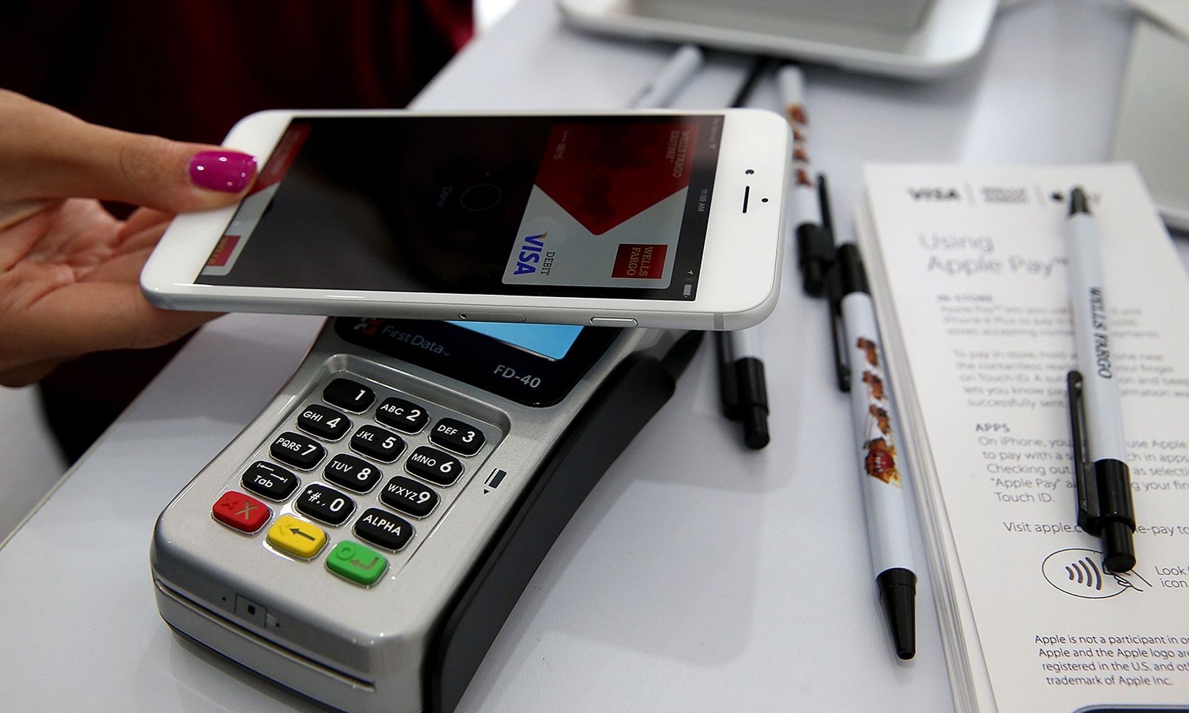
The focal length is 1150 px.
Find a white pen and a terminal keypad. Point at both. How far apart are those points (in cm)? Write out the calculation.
White pen: at (877, 453), depth ≈ 26.1 cm
Terminal keypad: at (355, 478), depth ≈ 23.2 cm
Difference across the image ≈ 11.3 cm
Depth difference = 26.1 - 23.2 = 2.9 cm
Distance = √(difference across the image² + depth difference²) = √(11.3² + 2.9²) = 11.7 cm
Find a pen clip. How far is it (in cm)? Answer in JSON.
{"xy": [1081, 458], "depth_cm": 25.1}
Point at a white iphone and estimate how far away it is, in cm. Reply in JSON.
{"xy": [492, 219], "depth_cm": 26.6}
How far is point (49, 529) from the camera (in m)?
0.254
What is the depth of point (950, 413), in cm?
26.7
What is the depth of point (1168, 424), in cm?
26.3
